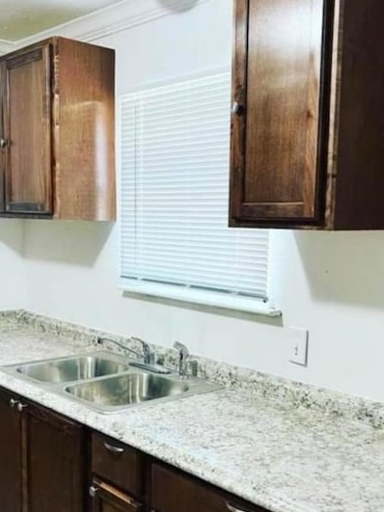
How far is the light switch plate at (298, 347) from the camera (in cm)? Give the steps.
Opposite edges: (299, 328), (297, 365)
Real size ≈ 12.9 cm
Size in pixels = sqrt((299 - 297)^2 + (365 - 328)^2) = 37 px
Focal length ≈ 620 px
Depth = focal length * real size / size in pixels = 620 * 12.9 / 37 = 216.2 cm
